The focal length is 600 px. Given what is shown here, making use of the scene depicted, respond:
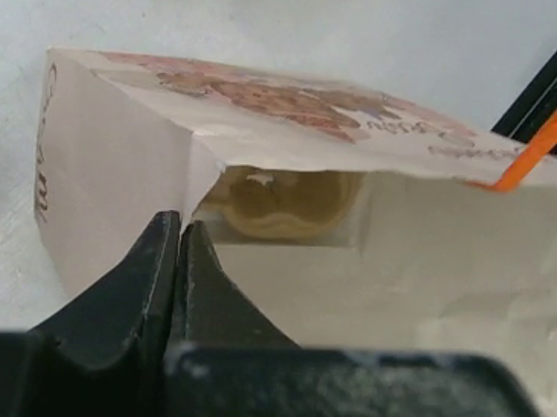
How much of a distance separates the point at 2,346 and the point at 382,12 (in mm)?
537

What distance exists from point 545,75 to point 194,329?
0.580 m

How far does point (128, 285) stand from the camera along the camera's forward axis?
96 millimetres

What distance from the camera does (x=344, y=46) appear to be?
0.507 m

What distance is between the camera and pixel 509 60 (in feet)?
1.866

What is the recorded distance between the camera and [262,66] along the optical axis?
0.475 meters

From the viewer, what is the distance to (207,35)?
0.463 m

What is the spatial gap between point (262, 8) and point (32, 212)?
246mm

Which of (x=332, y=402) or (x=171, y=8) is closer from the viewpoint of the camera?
(x=332, y=402)

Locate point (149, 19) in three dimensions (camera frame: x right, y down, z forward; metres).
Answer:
(-0.099, -0.147, 0.447)

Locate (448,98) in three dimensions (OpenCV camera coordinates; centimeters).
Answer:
(14.6, -9.7, 53.6)

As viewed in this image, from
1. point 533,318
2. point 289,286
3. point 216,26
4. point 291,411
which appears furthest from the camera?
point 216,26

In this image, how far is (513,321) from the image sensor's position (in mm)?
299

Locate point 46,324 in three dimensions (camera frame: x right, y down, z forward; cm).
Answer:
(-3.2, 1.6, 8.0)

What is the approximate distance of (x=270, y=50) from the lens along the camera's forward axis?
1.577ft

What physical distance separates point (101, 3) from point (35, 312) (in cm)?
23.3

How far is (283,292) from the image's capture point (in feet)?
1.202

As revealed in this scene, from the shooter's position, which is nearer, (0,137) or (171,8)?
(0,137)

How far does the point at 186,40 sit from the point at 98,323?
0.406m

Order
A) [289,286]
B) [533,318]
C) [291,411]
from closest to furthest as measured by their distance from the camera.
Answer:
[291,411]
[533,318]
[289,286]

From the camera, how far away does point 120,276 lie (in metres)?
0.100

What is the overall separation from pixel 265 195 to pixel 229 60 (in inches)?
5.71

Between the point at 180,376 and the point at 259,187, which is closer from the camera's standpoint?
the point at 180,376
